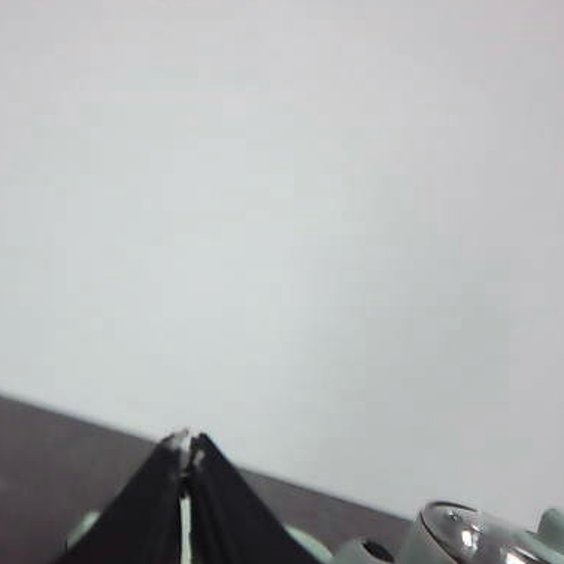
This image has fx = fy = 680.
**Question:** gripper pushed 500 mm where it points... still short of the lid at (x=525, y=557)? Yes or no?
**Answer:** no

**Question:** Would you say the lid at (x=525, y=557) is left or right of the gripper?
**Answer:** Right, no doubt.

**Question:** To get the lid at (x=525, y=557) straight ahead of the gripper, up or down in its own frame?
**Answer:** It's down.

